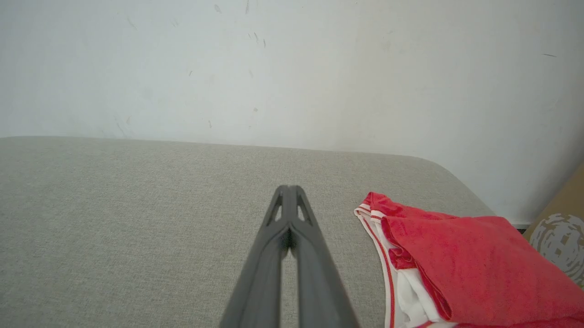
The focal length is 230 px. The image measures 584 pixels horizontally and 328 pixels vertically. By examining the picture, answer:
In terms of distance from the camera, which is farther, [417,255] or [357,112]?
[357,112]

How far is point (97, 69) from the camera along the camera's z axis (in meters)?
0.55

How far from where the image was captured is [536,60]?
0.47 metres

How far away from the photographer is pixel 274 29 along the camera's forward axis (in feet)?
1.58

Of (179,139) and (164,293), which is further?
(179,139)

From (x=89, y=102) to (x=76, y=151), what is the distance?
286 millimetres

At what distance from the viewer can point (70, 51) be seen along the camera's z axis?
0.53m

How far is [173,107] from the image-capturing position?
58.7 cm

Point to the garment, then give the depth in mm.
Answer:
[475,264], 213 mm

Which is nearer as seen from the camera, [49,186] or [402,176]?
[49,186]

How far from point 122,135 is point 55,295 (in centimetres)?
58.5

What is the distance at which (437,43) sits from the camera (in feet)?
1.56

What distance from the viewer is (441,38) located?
0.47 m

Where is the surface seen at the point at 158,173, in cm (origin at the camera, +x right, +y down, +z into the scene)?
(-21.0, -1.2, 35.2)

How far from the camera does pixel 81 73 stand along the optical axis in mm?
553

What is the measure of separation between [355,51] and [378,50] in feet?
0.17

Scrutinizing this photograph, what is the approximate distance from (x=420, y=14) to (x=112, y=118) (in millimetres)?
803

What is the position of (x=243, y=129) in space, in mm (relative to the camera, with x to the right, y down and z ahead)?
(-131, -141, 608)
